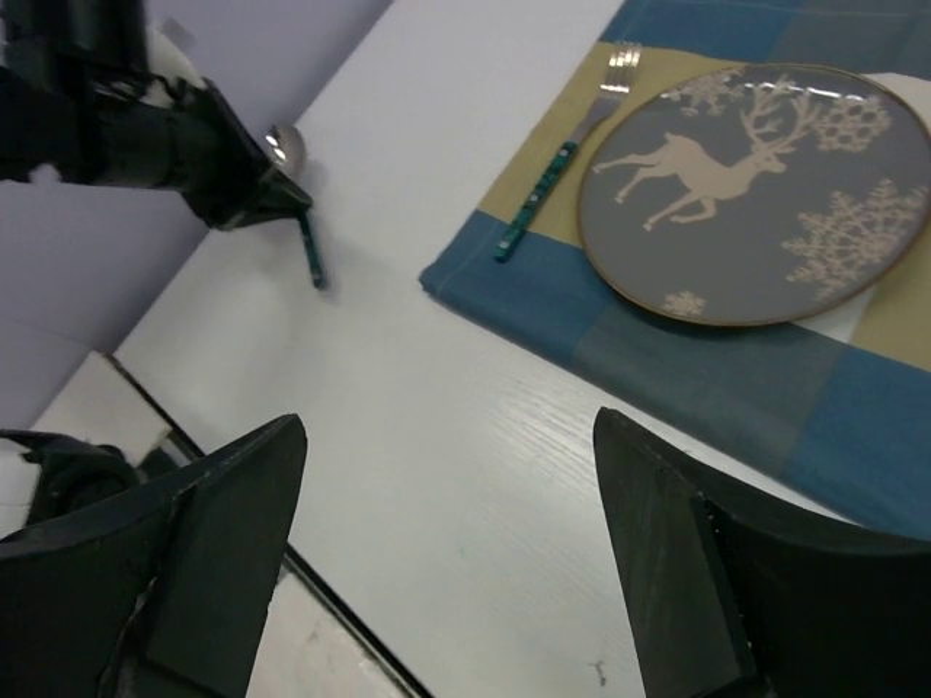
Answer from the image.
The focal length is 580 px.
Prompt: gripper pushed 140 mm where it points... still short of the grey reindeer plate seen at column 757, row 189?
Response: Yes.

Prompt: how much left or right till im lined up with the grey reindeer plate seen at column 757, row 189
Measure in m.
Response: Approximately 0.202 m to the right.

